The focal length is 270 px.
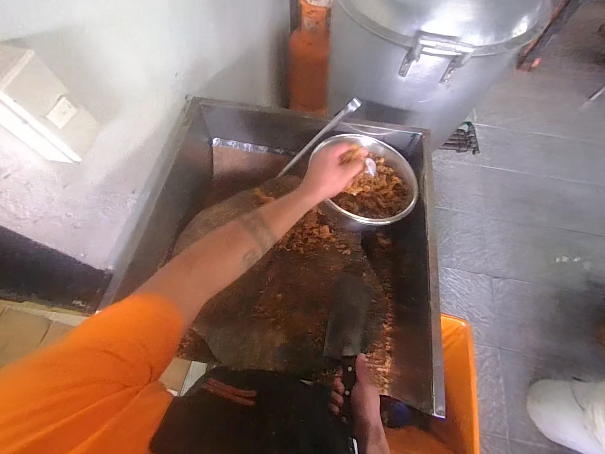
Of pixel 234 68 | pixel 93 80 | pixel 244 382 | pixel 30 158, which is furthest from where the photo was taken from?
pixel 234 68

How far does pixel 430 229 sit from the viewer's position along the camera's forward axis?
0.588 meters

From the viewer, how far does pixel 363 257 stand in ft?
2.302

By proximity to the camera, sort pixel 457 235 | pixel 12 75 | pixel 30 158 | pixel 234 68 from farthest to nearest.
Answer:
pixel 457 235, pixel 234 68, pixel 30 158, pixel 12 75

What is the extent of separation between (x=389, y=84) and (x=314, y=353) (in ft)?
2.389

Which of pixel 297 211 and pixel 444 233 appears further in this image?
pixel 444 233

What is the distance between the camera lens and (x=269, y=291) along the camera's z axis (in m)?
0.664

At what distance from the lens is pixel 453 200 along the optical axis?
1.952 m

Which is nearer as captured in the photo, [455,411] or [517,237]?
[455,411]

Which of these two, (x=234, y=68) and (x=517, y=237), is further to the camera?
(x=517, y=237)

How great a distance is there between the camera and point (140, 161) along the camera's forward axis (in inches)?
23.12

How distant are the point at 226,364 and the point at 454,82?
34.71 inches

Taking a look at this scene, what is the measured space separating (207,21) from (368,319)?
93.2 centimetres

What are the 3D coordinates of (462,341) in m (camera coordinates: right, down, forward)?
(0.567, 0.404, 0.957)

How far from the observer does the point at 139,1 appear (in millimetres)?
515

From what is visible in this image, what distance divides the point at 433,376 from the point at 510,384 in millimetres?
1465

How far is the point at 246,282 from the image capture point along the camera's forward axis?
26.73 inches

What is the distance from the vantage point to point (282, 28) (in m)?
1.572

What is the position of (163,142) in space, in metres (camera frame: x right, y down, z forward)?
(-0.338, -0.205, 0.659)

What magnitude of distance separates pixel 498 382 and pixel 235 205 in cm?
171.3

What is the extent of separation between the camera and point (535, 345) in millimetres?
1555

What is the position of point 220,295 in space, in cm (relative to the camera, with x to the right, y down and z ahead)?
(-19.9, 16.6, 66.0)

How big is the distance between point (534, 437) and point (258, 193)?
1855 millimetres
